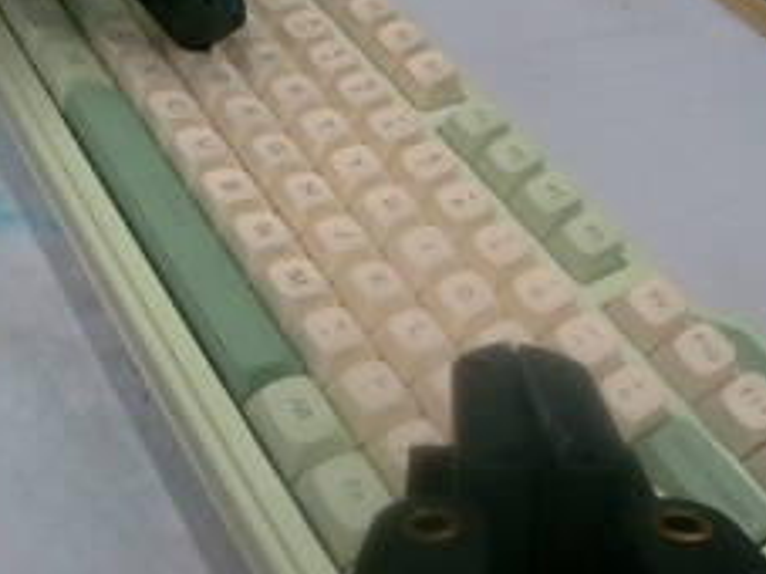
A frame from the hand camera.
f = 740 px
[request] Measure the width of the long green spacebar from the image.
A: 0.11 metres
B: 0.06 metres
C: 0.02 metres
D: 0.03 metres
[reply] C
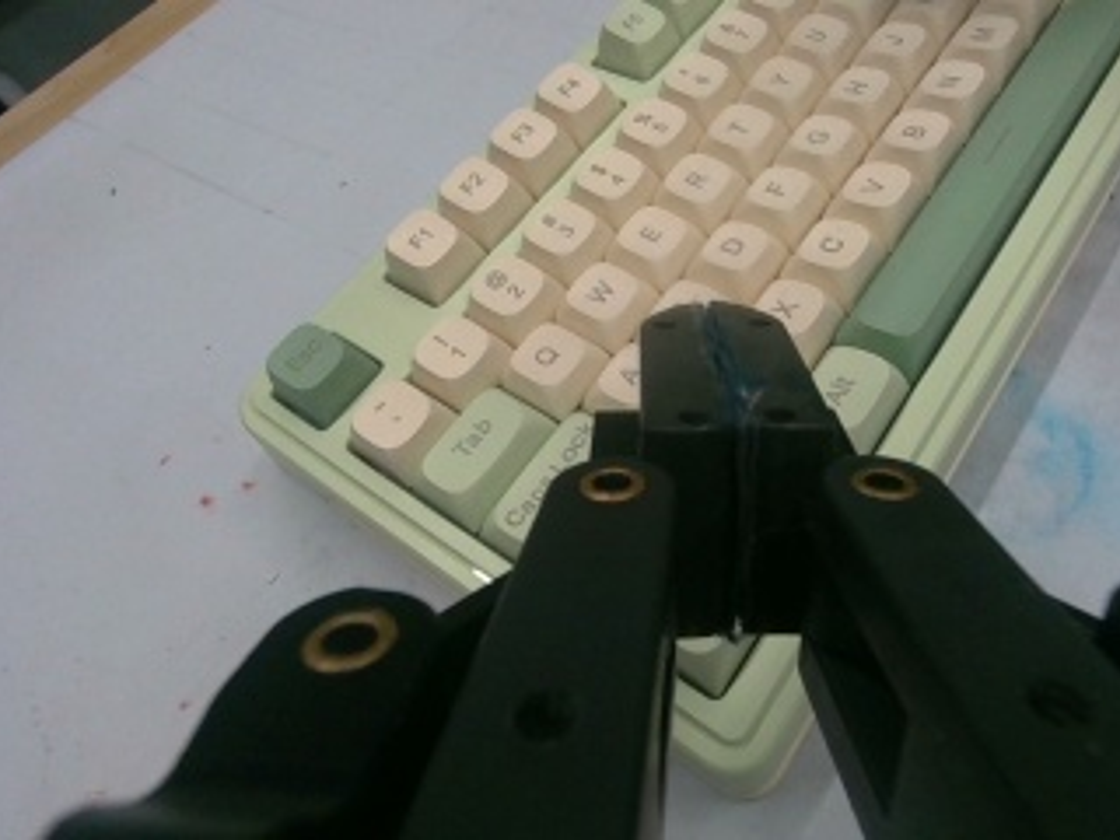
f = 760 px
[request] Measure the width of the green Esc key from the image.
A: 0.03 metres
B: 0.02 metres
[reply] B
